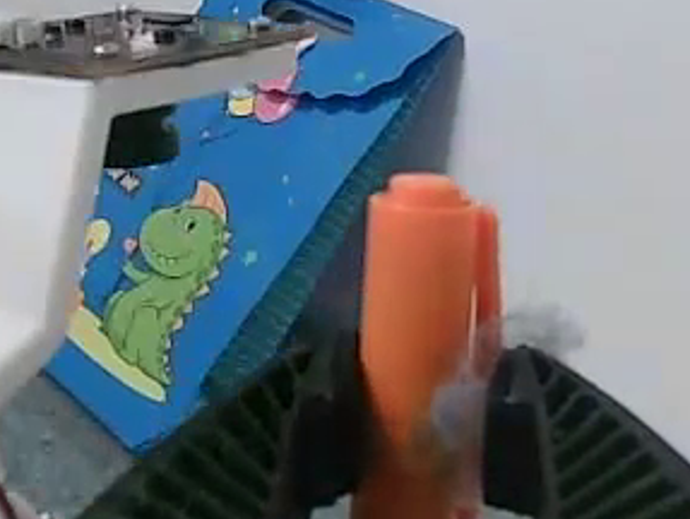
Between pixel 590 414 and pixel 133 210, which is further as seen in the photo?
pixel 133 210

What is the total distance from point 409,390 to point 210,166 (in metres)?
0.486

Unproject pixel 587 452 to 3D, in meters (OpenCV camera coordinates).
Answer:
(0.024, 0.019, 0.108)

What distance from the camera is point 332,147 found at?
562mm

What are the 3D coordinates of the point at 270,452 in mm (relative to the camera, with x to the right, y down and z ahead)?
(-7, 19, 110)

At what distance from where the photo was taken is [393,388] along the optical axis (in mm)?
126

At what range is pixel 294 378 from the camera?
0.122m

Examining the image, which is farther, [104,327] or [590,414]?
[104,327]

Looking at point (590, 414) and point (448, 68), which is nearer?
point (590, 414)

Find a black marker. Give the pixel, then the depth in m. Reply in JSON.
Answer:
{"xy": [419, 303], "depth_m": 0.124}

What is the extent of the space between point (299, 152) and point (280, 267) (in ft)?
0.212

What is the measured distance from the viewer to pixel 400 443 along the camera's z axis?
12.7cm

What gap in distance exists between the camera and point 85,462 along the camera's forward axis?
0.547 meters

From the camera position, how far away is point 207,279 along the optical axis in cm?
56.7

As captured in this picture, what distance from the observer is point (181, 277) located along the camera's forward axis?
578mm

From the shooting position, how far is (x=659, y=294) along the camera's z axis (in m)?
0.503

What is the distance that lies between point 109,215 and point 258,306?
0.129 meters
